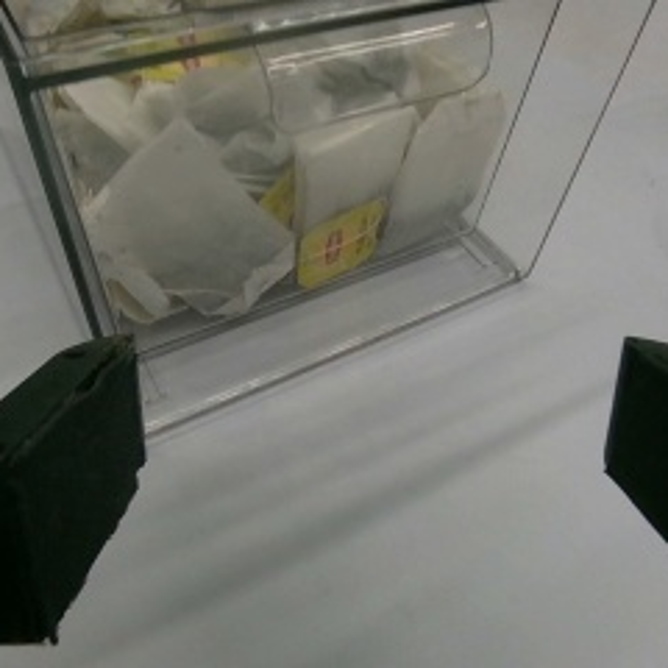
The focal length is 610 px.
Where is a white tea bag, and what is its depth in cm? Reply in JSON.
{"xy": [457, 134], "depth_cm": 19.3}
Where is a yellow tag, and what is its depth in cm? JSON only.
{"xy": [340, 243], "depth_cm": 20.2}
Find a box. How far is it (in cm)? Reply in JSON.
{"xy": [299, 160], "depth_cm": 16.9}
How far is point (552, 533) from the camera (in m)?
0.169
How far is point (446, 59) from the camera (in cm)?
17.0
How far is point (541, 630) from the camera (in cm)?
15.3
